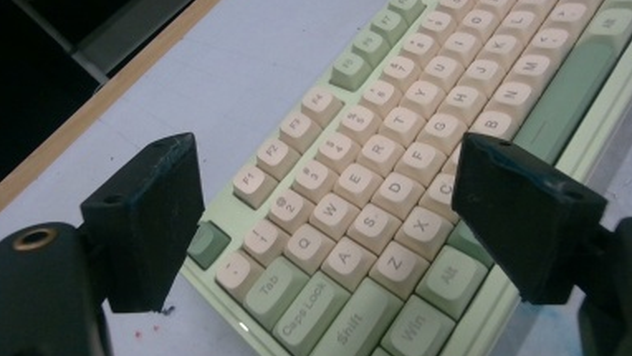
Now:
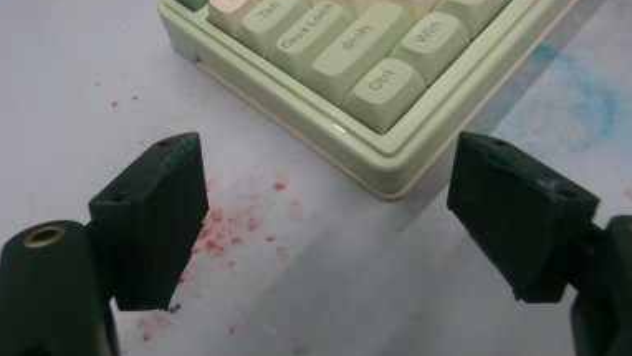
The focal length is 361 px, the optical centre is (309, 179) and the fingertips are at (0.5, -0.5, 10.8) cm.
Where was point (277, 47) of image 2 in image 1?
[279, 333]
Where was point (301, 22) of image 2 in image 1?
[299, 302]
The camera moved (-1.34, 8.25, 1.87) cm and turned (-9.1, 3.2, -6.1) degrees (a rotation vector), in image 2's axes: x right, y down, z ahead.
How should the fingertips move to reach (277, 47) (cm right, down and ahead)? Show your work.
In image 1: (279, 333)
Lens distortion: small
Corrected for the turn = (279, 333) rotated by (9.1, -3.2, 6.1) degrees = (248, 265)
Shift in y = 265 − 47 = 218 px
Pixels from centre = 265 − 179 = 86 px
Depth = (focal length × move down − pixels from centre × move ahead) ÷ shift = (361 × 8.25 − 86 × 1.87) ÷ 218 = (2978.25 − 160.82) ÷ 218 = 2817.43 ÷ 218 = 12.9 cm
Right of the camera = (x − centre x) × depth ÷ focal length = (277 − 309) × 12.9 ÷ 361 = -1.1 cm
Down from the camera = (y − centre y) × depth ÷ focal length = (47 − 179) × 12.9 ÷ 361 = -4.7 cm
From the fingertips = (right, down, depth) − fingertips = (-1.1, -4.7, 12.9) − (0.5, -0.5, 10.8) = (-1.6, -4.2, 2.1) cm
Between the fingers? no
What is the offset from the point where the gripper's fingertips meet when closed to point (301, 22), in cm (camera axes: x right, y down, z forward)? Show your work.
In image 1: (299, 302)
Lens distortion: small
Corrected for the turn = (299, 302) rotated by (9.1, -3.2, 6.1) degrees = (270, 239)
Shift in y = 239 − 22 = 217 px
Pixels from centre = 239 − 179 = 60 px
Depth = (focal length × move down − pixels from centre × move ahead) ÷ shift = (361 × 8.25 − 60 × 1.87) ÷ 217 = (2978.25 − 112.2) ÷ 217 = 2866.05 ÷ 217 = 13.2 cm
Right of the camera = (x − centre x) × depth ÷ focal length = (301 − 309) × 13.2 ÷ 361 = -0.3 cm
Down from the camera = (y − centre y) × depth ÷ focal length = (22 − 179) × 13.2 ÷ 361 = -5.7 cm
From the fingertips = (right, down, depth) − fingertips = (-0.3, -5.7, 13.2) − (0.5, -0.5, 10.8) = (-0.8, -5.2, 2.4) cm
Between the fingers? no
